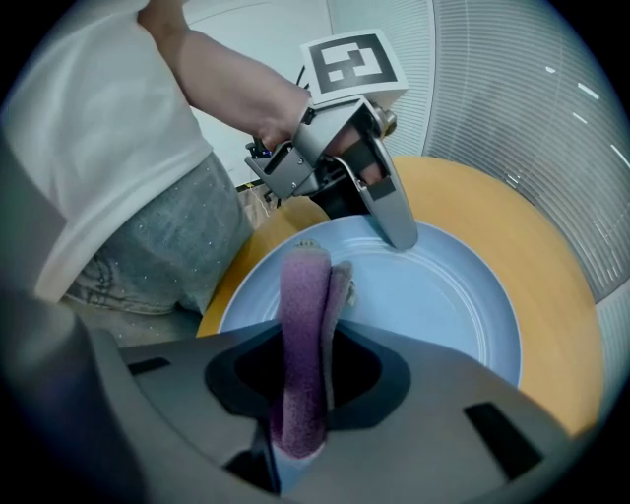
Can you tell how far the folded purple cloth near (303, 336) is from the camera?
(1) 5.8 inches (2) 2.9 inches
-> 2
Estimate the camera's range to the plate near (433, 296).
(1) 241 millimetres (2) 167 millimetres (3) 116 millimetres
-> 3
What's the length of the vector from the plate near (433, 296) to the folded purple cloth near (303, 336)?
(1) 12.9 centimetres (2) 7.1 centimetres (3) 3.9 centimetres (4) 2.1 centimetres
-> 1
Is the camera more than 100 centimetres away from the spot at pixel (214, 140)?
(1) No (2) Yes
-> 2
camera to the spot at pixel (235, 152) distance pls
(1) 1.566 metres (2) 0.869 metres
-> 1
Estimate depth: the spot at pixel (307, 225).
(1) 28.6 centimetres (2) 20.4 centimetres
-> 2
